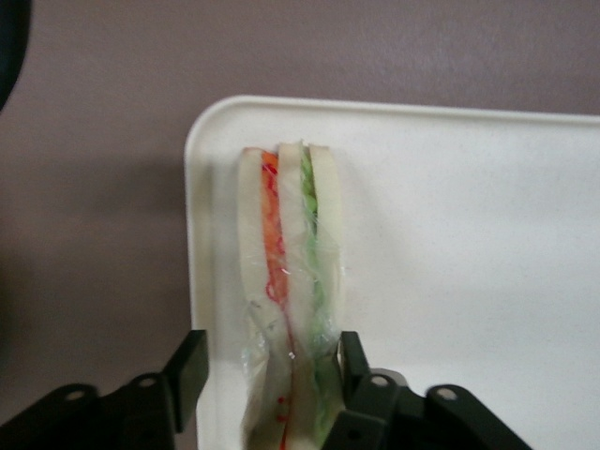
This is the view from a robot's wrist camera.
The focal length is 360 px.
Q1. distance left right from fingers to the sandwich near 289,281?
A1. Right 0.3 inches.

Q2. Give the vertical distance between the gripper's pointing direction and the sandwich near 289,281 in the hand-mounted camera view.
A2. Up 1.3 inches.

